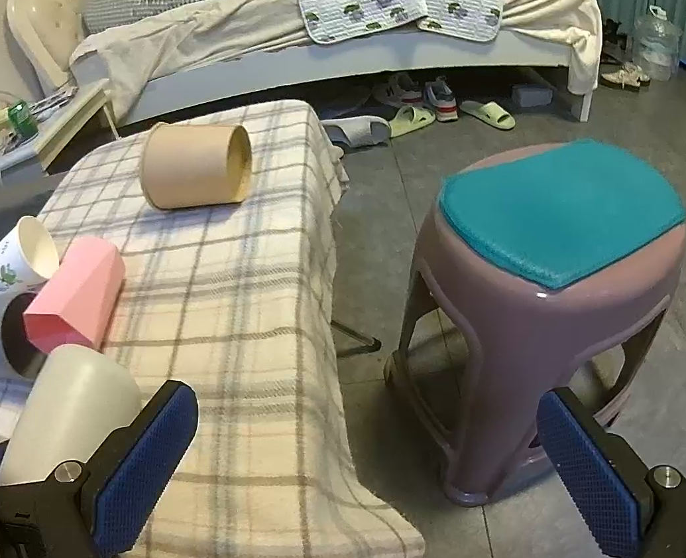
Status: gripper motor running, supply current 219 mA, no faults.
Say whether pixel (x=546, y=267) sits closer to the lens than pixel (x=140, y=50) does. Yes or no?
Yes
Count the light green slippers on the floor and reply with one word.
two
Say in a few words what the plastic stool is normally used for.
sitting on
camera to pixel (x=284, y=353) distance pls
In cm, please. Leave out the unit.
26.0
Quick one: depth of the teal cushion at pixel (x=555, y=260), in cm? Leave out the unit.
33.9
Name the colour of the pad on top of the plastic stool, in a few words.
teal
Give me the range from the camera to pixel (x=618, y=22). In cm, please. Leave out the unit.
220.4
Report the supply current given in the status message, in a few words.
219 mA
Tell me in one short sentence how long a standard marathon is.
A standard marathon is about 42.2 kilometres long.
